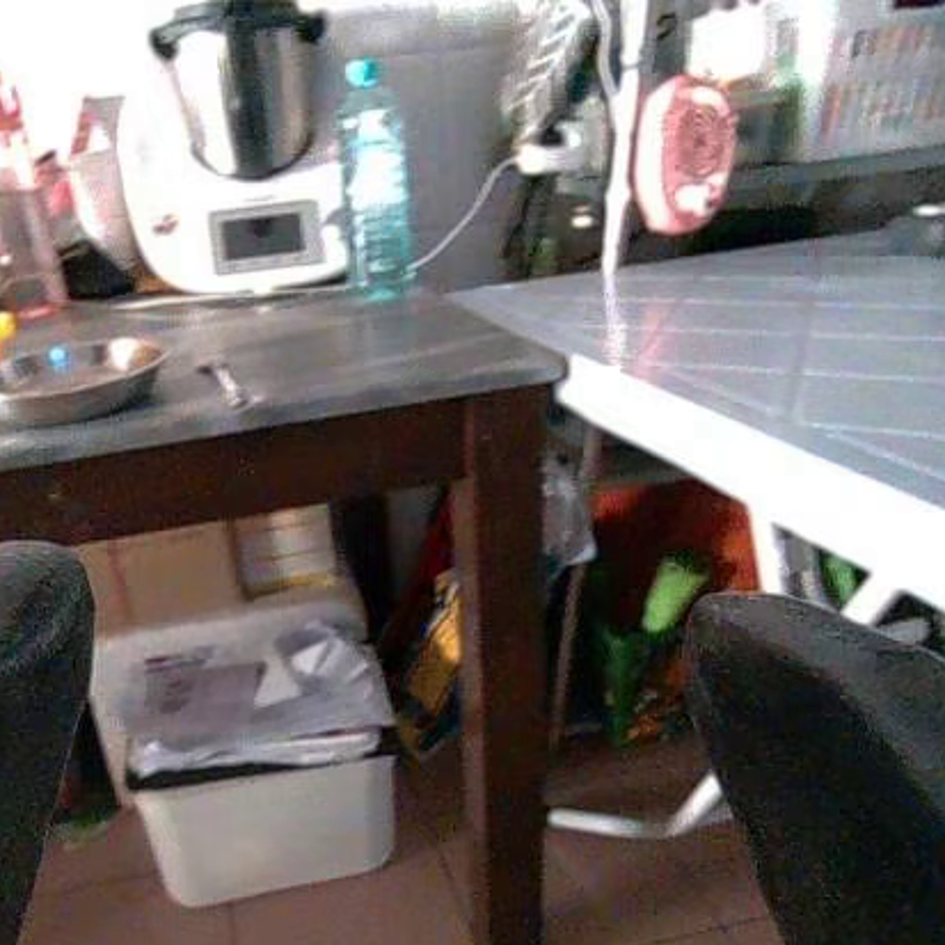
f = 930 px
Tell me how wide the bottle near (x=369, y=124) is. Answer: 6.1cm.
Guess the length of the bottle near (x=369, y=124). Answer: 21.8cm.
